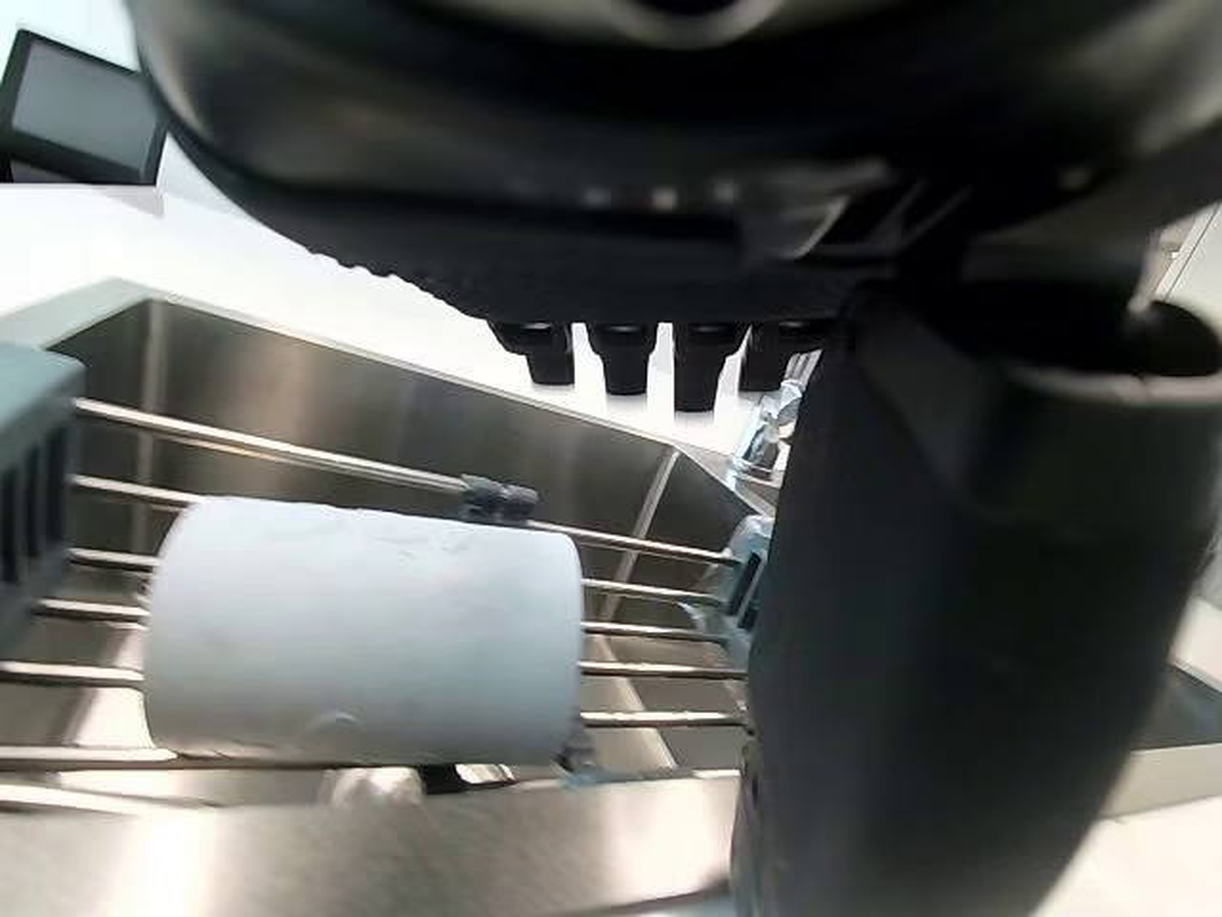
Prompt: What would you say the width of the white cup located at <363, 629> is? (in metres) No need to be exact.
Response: 0.07

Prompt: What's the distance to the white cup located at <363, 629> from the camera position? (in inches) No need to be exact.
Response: 6

